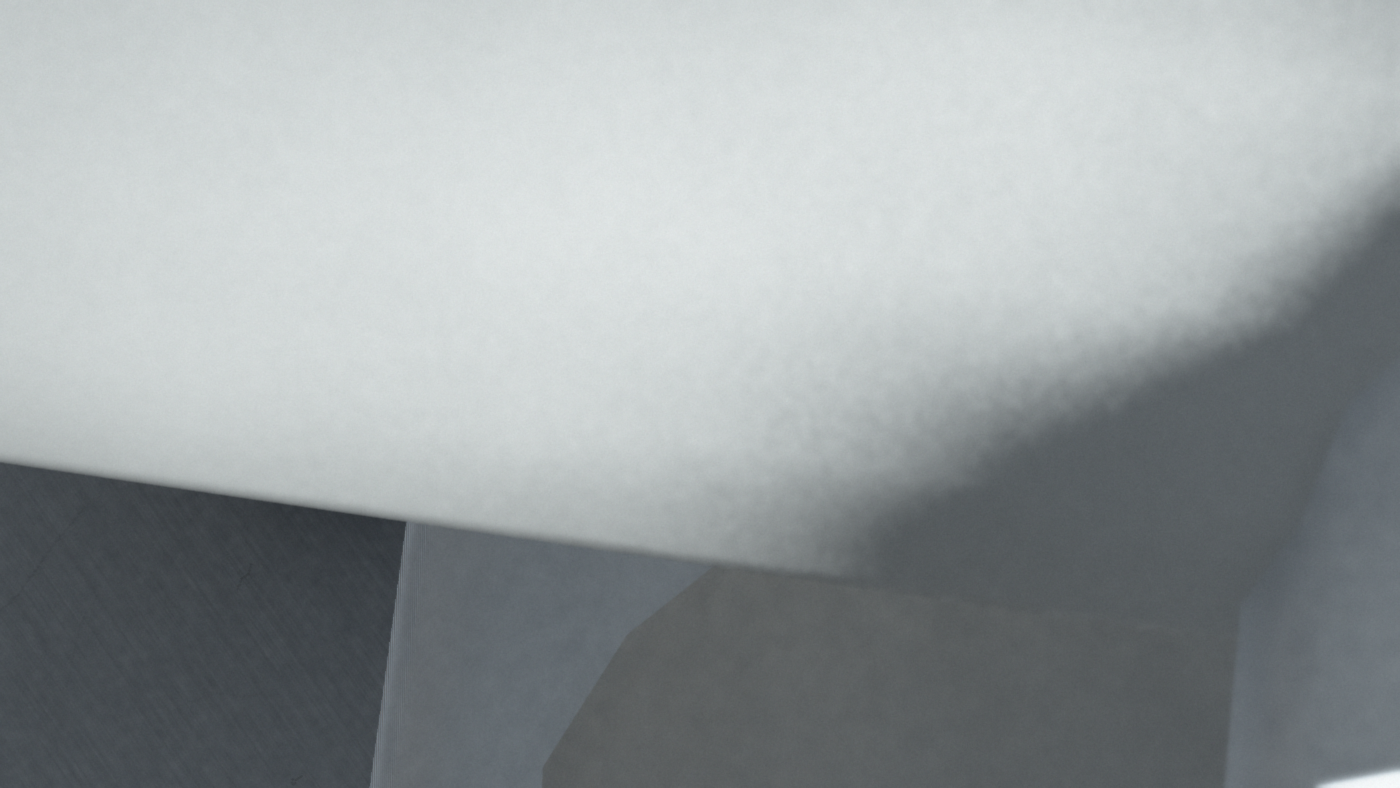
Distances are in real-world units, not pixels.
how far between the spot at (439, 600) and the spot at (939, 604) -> approx 14.9 cm
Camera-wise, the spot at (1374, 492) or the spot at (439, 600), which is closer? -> Closer: the spot at (1374, 492)
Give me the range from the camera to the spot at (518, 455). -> That's 38.6 cm.
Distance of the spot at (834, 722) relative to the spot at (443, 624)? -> The distance is about 12.0 cm.
